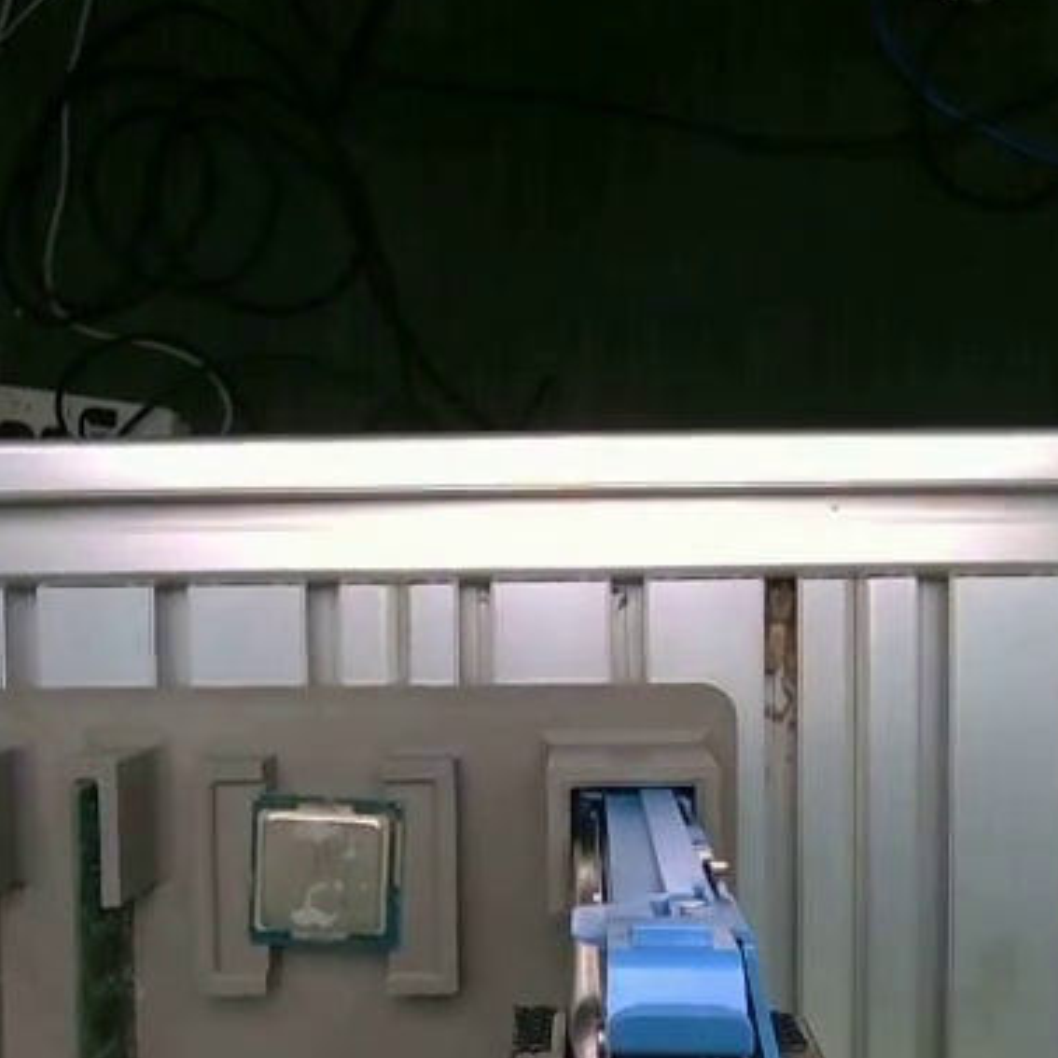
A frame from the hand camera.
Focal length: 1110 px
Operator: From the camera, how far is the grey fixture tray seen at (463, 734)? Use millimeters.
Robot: 283 millimeters
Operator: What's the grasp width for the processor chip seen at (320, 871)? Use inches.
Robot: 1.4 inches
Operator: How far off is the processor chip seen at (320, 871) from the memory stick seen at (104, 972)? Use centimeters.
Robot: 5.8 centimeters
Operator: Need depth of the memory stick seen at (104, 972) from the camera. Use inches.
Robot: 10.6 inches
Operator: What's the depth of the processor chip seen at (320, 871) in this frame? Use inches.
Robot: 10.7 inches
